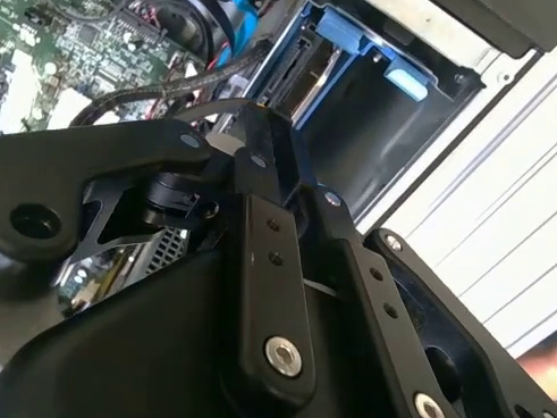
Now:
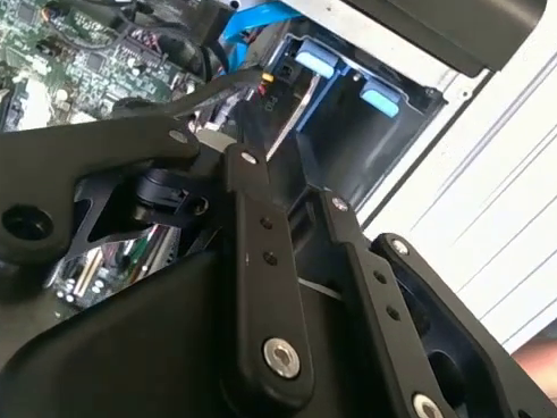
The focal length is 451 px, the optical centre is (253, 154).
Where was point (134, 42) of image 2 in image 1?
[131, 15]
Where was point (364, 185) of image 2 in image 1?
[379, 178]
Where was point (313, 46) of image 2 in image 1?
[336, 16]
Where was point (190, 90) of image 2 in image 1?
[189, 70]
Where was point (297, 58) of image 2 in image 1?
[317, 30]
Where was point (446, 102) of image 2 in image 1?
[483, 86]
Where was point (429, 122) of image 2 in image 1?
[462, 108]
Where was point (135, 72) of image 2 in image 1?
[131, 47]
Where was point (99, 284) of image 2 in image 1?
[81, 274]
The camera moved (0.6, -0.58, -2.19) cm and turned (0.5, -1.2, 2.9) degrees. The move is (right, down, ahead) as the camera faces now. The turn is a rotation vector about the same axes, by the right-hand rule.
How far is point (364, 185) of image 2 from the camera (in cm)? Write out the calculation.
In image 1: (379, 178)
Lens distortion: small
Corrected for the turn = (379, 178) rotated by (-0.5, 1.2, -2.9) degrees = (390, 175)
Disparity in x = 390 - 364 = 26 px
Pixels from centre = 390 - 253 = 137 px
Depth = (focal length * move right - pixels from centre * move ahead) / disparity = (451 * 0.6 - 137 * (-2.19)) / 26 = (270.6 - (-300.03)) / 26 = 570.63 / 26 = 21.9 cm
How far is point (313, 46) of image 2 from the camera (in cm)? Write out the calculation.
In image 1: (336, 16)
Lens distortion: small
Corrected for the turn = (336, 16) rotated by (-0.5, 1.2, -2.9) degrees = (339, 15)
Disparity in y = 15 - 46 = -31 px
Pixels from centre = 15 - 154 = -139 px
Depth = (focal length * move down - pixels from centre * move ahead) / disparity = (451 * (-0.58) - (-139) * (-2.19)) / (-31) = (-261.58 - 304.41) / (-31) = -565.99 / (-31) = 18.3 cm
